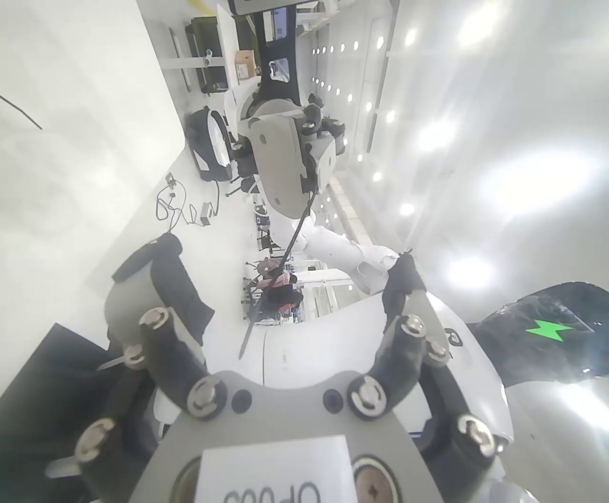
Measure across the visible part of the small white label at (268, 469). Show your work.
True size ≈ 3.2 cm
Endpoints: (200, 469), (351, 469)
Apparent size = 351 − 200 = 151 px
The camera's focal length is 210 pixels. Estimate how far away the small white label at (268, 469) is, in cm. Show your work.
Depth = focal length × true size / apparent size = 210 × 3.2 / 151 = 4.5 cm
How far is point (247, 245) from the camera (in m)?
4.478
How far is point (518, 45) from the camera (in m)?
2.831
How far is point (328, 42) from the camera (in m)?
5.608
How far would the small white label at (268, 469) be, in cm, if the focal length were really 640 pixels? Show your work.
Depth = focal length × true size / apparent size = 640 × 3.2 / 151 = 13.6 cm
